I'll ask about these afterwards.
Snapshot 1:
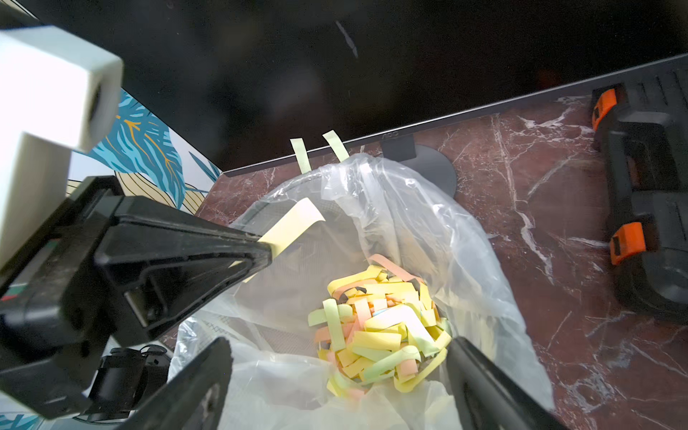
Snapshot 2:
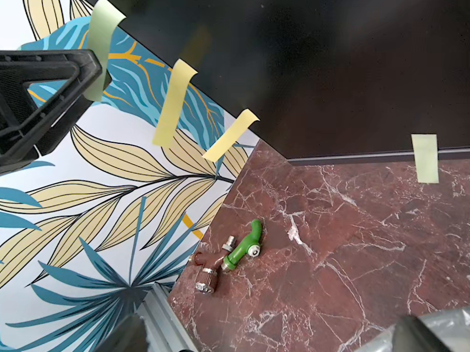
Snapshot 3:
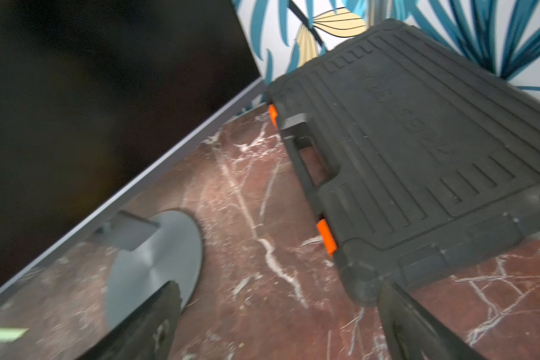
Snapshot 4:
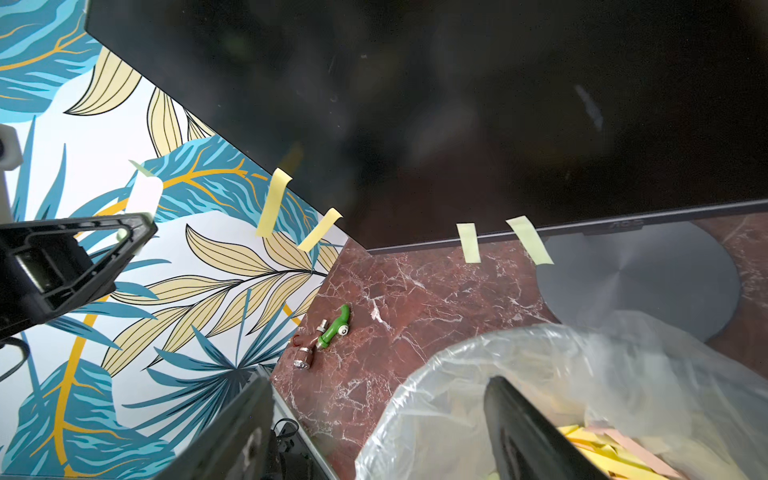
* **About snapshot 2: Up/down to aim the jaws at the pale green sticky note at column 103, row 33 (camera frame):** up
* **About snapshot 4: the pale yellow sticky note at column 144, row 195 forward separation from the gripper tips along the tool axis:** 13.6cm
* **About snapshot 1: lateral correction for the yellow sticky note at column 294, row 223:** left 2.9cm
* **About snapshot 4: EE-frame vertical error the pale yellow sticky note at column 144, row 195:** up 2.0cm
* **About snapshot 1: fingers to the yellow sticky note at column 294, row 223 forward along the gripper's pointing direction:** 7.1cm
